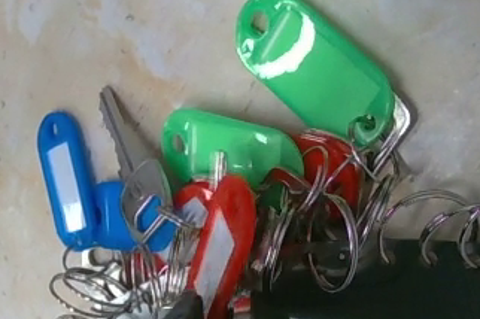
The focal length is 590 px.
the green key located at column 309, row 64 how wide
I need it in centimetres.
about 2.2 centimetres
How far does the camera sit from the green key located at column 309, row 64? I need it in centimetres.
about 14.3 centimetres
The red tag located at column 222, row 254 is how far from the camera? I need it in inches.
about 5.3 inches
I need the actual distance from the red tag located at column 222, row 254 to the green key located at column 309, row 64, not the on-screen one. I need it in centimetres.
about 5.1 centimetres
